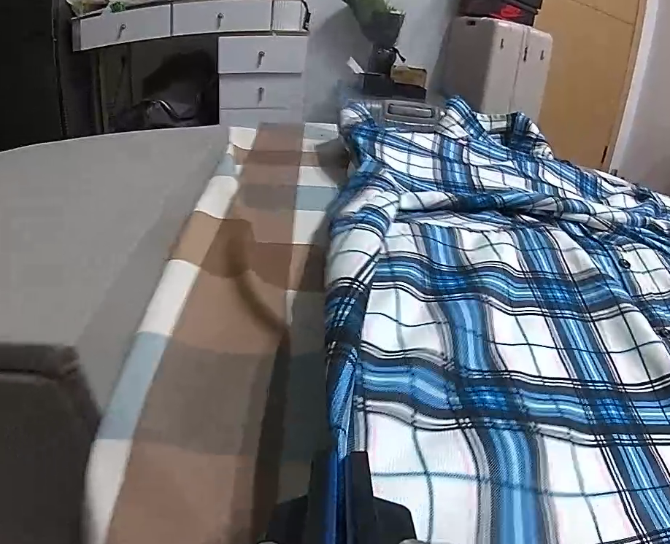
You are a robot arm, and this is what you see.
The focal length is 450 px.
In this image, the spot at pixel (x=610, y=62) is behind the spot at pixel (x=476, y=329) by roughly 167.9 centimetres.
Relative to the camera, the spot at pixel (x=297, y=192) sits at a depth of 37.9 centimetres.
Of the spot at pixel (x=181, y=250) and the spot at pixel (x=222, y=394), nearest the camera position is the spot at pixel (x=222, y=394).
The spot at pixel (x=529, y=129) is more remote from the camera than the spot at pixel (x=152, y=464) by 39.6 centimetres.
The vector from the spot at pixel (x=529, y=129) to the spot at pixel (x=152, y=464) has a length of 57.1 centimetres.
